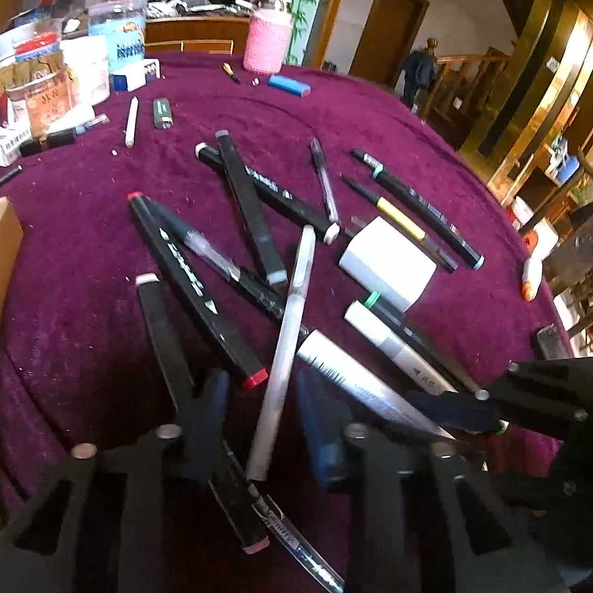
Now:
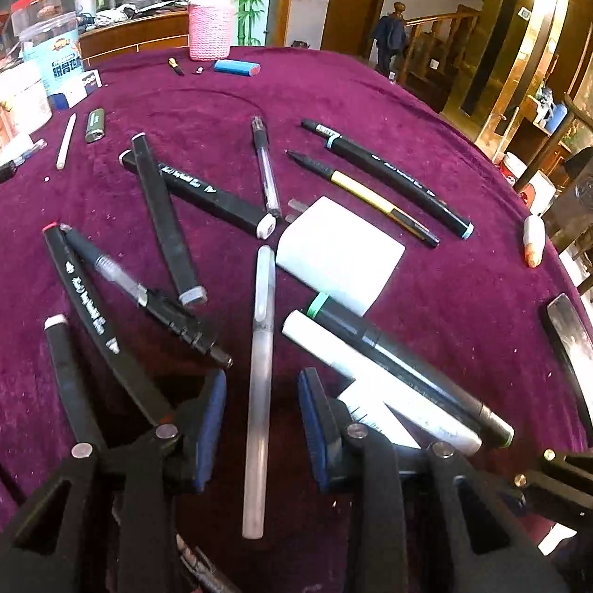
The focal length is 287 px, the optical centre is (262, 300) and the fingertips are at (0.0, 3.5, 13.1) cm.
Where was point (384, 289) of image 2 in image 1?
[415, 299]
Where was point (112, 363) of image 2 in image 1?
[210, 322]
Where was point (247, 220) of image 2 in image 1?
[318, 226]
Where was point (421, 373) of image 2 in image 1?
[444, 363]
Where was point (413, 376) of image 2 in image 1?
[439, 363]
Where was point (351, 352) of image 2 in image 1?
[395, 339]
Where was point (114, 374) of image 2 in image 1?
[210, 332]
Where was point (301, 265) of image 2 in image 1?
[360, 269]
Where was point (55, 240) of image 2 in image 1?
[142, 209]
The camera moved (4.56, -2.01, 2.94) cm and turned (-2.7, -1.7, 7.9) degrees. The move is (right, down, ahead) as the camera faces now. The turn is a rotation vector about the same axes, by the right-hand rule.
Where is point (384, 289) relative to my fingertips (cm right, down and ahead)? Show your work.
Same point in image 1: (415, 299)
Lens distortion: too large to triangulate
Estimated depth ≈ 16.0 cm
Right of the camera ≈ 7.3 cm
Down from the camera ≈ -0.6 cm
Offset = (right, down, depth) − fingertips = (7.3, -0.6, 16.0) − (0.0, 3.5, 13.1) = (7.3, -4.1, 2.9) cm
Would the fingertips close on that exact spot? no
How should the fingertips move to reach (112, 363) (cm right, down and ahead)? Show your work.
Same point in image 1: (210, 322)
Lens distortion: too large to triangulate
Estimated depth ≈ 11.2 cm
Right of the camera ≈ -6.6 cm
Down from the camera ≈ 2.8 cm
Offset = (right, down, depth) − fingertips = (-6.6, 2.8, 11.2) − (0.0, 3.5, 13.1) = (-6.6, -0.7, -1.9) cm
Would the fingertips close on that exact spot? no
